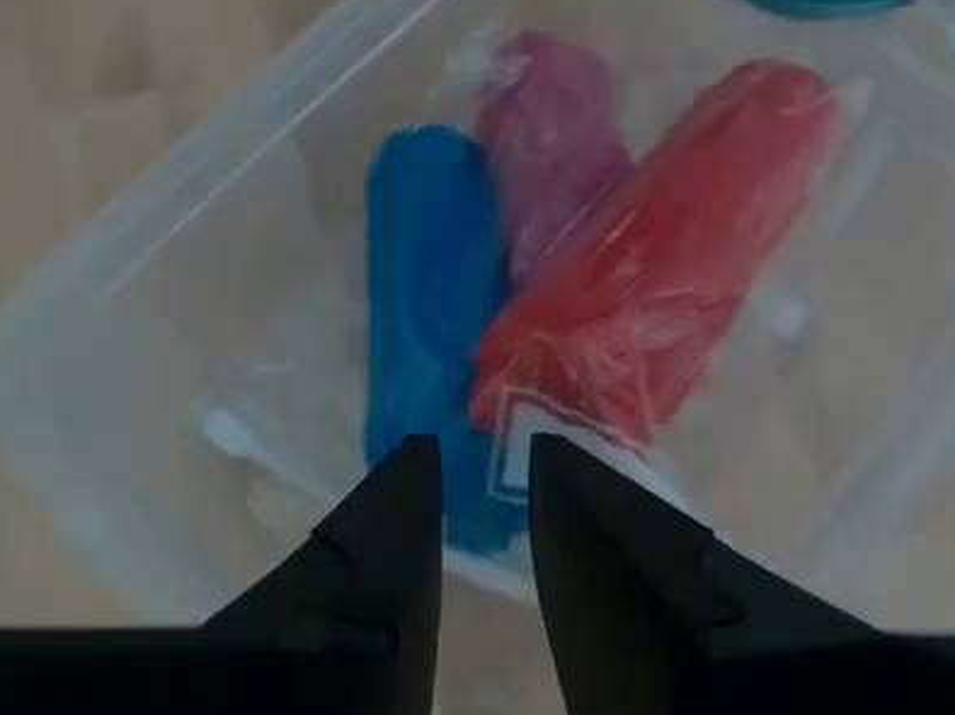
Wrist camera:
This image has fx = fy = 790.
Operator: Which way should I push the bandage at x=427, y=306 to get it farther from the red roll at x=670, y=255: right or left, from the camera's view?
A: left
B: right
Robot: A
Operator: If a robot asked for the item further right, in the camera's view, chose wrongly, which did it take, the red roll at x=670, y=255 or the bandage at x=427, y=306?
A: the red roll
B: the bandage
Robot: B
